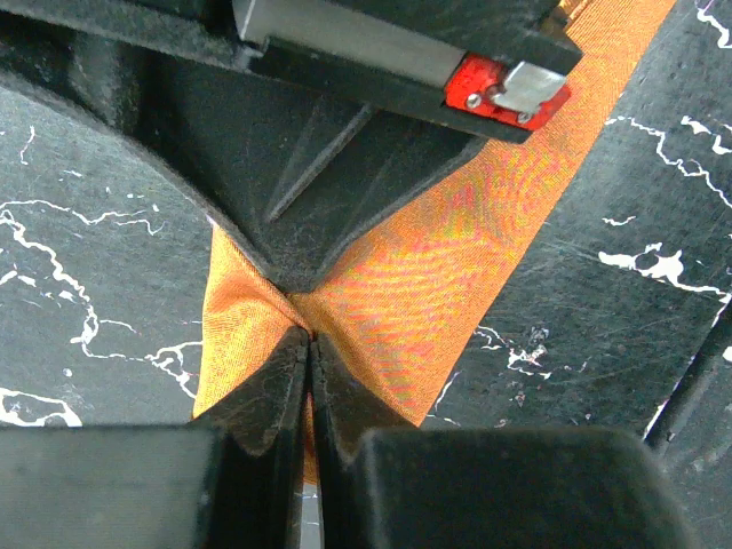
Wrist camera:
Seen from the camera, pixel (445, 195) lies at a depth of 14.6 cm.
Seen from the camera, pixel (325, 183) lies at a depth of 11.0 cm.
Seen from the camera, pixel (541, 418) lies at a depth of 18.2 cm.
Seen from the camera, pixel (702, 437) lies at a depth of 18.8 cm.
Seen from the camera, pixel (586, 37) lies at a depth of 13.6 cm.
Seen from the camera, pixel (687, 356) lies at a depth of 17.5 cm.
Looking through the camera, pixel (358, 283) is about 15.0 cm away.
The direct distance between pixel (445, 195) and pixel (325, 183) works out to 4.7 cm.
